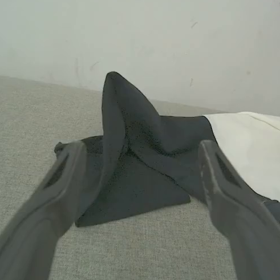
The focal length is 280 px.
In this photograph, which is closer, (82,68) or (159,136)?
(159,136)

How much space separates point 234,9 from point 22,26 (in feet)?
1.418

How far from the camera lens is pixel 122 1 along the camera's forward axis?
1.747 ft

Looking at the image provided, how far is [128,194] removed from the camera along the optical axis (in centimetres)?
27.7

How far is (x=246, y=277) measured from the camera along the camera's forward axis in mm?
69

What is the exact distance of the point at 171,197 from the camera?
28.0 centimetres

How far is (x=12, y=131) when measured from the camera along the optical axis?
0.340 m

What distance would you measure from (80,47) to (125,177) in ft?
1.281

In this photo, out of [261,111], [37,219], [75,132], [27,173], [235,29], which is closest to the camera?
[37,219]

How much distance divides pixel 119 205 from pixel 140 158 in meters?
0.068

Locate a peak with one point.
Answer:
(122, 105)

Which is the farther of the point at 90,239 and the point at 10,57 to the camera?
the point at 10,57

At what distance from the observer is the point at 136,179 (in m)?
0.294

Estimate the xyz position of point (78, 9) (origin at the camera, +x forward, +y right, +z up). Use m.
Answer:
(0.542, -0.124, 0.258)

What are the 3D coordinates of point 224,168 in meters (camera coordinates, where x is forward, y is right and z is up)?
(0.090, 0.026, -0.009)

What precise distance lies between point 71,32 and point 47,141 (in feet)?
1.077

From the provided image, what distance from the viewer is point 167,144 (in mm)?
323

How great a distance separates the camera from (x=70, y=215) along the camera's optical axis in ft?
0.282
